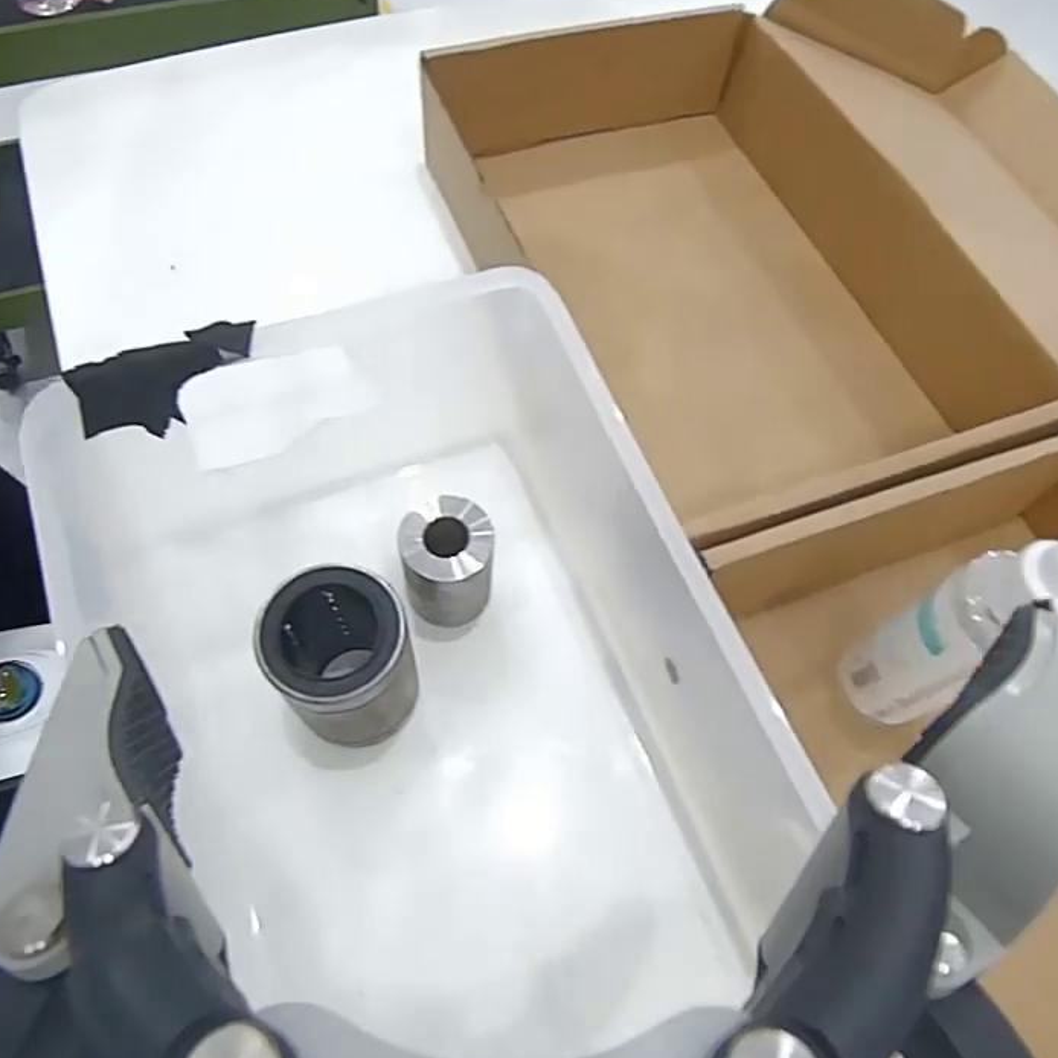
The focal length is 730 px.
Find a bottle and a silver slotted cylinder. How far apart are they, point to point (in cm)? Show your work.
Bottle: at (923, 653), depth ~ 26.0 cm
Silver slotted cylinder: at (442, 541), depth ~ 29.6 cm
Offset in the image plane ~ 18.3 cm
Depth offset = 29.6 - 26.0 = 3.6 cm
Straight-line distance = sqrt(offset in the image plane**2 + depth offset**2) = sqrt(18.3**2 + 3.6**2) = 18.7 cm
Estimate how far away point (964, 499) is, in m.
0.31
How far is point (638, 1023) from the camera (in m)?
0.26
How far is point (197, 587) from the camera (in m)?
0.32
